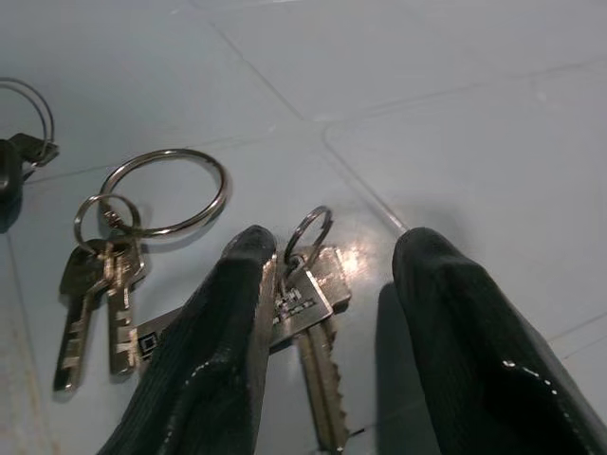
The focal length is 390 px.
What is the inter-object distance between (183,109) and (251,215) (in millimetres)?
56

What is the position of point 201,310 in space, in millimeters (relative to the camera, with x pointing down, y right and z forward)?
(16, -18, 68)

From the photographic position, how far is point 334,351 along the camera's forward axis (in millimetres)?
97

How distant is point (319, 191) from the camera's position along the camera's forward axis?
0.129 m

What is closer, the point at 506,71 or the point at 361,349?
the point at 361,349

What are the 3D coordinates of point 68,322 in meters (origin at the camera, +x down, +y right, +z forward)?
(0.025, -0.057, 0.095)

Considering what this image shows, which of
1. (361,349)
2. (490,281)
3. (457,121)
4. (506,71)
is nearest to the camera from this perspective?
(490,281)

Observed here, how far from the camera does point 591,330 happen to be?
104 mm

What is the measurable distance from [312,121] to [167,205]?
0.063 meters

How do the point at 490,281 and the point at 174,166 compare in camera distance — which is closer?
the point at 490,281

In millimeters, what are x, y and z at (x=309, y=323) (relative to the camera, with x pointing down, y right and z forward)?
(26, 2, 96)

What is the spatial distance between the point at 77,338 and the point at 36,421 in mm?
18

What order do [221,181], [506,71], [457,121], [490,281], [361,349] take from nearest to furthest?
[490,281] → [361,349] → [221,181] → [457,121] → [506,71]

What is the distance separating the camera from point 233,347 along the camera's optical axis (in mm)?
62

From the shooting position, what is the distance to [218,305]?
2.69 inches

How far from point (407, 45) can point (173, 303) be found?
0.163 m

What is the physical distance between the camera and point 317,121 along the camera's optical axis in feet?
0.487

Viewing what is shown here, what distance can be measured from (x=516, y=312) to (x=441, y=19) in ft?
0.641

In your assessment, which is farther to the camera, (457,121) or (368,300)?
(457,121)

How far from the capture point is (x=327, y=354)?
95 millimetres

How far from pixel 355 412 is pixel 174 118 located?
114 millimetres

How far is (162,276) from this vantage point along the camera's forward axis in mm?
107

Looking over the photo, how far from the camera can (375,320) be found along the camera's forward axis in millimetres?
102
